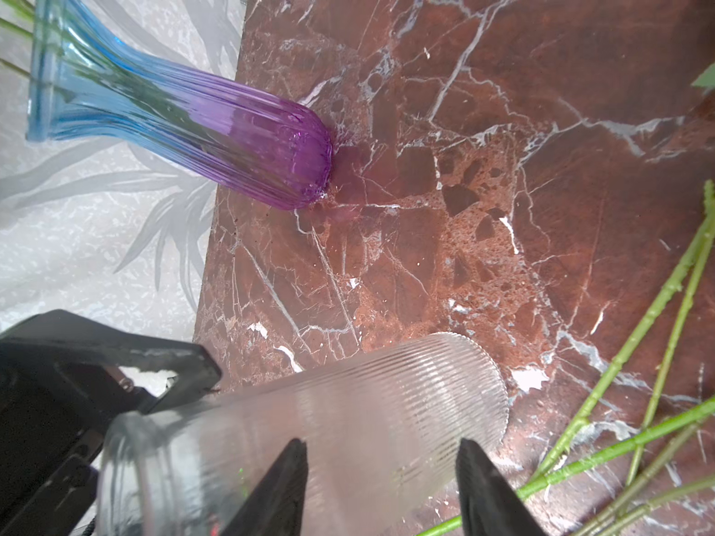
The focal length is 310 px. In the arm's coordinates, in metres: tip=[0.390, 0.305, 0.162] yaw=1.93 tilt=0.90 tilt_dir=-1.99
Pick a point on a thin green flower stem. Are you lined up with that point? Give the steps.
Thin green flower stem: at (643, 509)
Where the gripper would land if lowered vertically: (523, 377)
Gap right in the image ≈ 0.056 m
Gap up in the image ≈ -0.057 m
Image right, in the arm's axes = (cos(yaw), sin(yaw)) = (cos(1.93), sin(1.93)) = (-0.352, 0.936)
Image up, in the arm's axes = (-sin(yaw), cos(yaw)) = (-0.936, -0.352)
Move = gap right × image right + gap up × image up = 0.056 × (-0.352, 0.936) + (-0.057) × (-0.936, -0.352) = (0.034, 0.072) m
Target = tip + move = (0.390, 0.305) + (0.034, 0.072) = (0.424, 0.377) m
Distance to move = √(0.034² + 0.072²) = 0.080 m
Lined up (within 0.02 m)? 0.080 ≥ 0.02, so no
